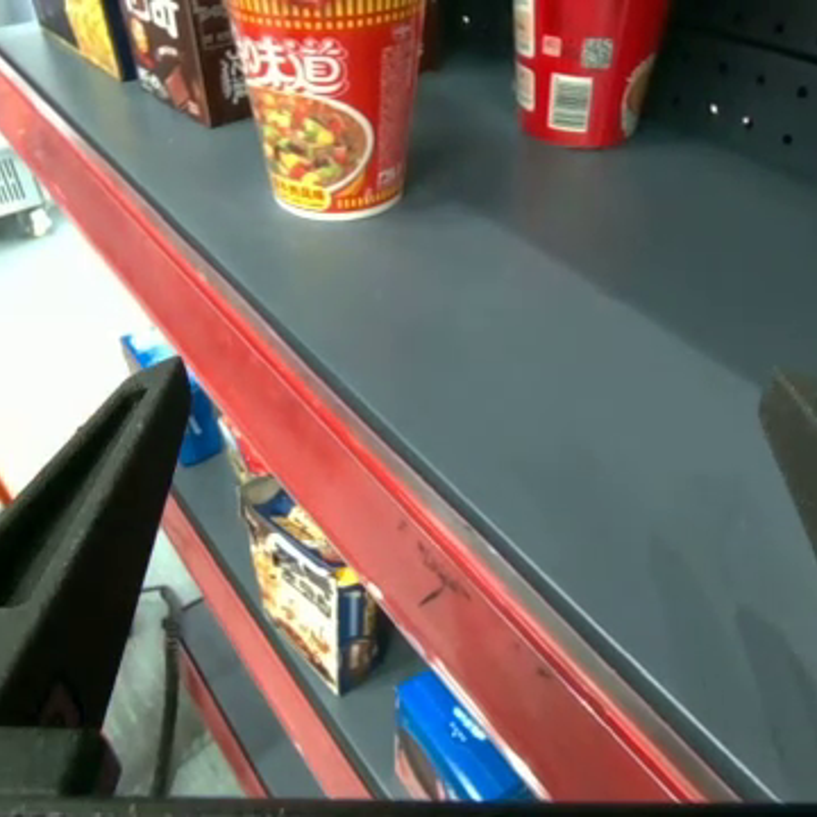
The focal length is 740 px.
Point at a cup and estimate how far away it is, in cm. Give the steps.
Pixel: (323, 103)
Endpoints: (253, 110), (411, 110)
Size in the image = 411 - 253 = 158 px
True size: about 7.8 cm
Depth = focal length * true size / size in the image = 740 * 7.8 / 158 = 36.5 cm
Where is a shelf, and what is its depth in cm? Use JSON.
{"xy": [616, 389], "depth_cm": 29.5}
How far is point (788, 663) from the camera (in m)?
0.213
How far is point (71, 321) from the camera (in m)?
1.641
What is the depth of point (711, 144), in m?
0.459
